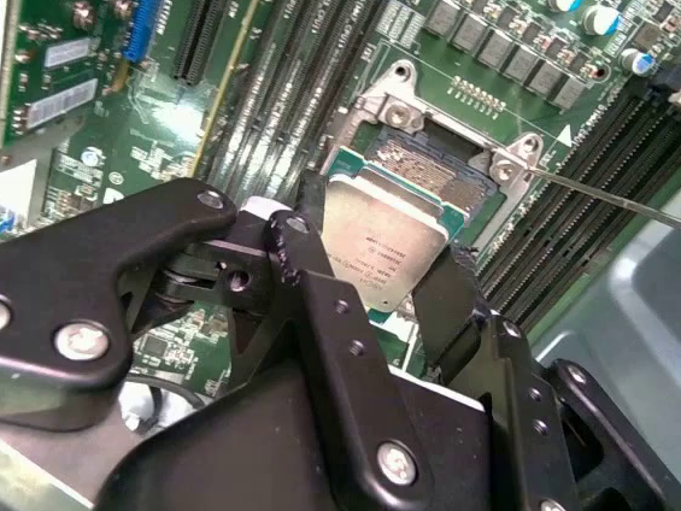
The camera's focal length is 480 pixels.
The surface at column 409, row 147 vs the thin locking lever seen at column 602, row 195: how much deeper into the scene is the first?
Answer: 4.2 cm.
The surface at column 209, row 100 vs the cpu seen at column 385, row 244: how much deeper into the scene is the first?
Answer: 2.5 cm.
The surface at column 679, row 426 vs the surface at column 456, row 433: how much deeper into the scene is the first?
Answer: 6.8 cm.
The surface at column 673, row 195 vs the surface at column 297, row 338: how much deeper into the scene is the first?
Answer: 10.1 cm.
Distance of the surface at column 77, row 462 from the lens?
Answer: 5.8 cm.
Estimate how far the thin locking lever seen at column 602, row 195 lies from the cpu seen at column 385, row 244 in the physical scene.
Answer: 6.6 cm.
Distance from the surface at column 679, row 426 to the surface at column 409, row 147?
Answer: 13.1 cm.
